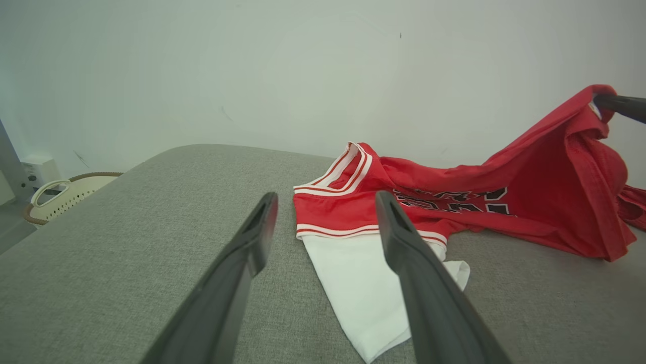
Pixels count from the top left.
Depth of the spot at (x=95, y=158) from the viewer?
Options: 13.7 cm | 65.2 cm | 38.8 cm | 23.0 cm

65.2 cm

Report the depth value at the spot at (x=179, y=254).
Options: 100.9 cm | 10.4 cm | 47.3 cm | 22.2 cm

22.2 cm

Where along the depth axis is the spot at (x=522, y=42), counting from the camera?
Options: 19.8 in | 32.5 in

19.8 in

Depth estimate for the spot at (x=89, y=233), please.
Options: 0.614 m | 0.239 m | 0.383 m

0.239 m

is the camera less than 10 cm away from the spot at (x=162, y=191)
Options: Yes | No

No

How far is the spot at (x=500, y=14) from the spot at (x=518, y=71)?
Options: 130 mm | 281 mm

130 mm

